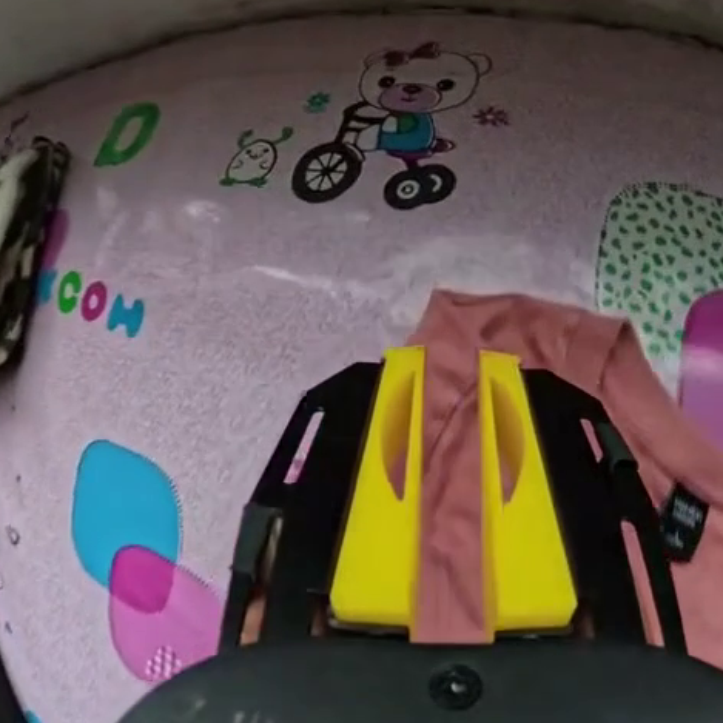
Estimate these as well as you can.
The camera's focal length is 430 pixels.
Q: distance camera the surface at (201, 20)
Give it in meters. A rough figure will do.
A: 0.43 meters.
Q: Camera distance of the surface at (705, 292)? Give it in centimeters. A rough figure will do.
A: 22 centimeters.
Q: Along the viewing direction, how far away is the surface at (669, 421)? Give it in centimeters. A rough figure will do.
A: 21 centimeters.
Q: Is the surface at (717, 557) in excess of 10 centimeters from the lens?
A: Yes.
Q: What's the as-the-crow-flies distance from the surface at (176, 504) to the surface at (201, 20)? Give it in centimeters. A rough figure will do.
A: 55 centimeters.
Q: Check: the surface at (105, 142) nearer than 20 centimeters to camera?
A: No.
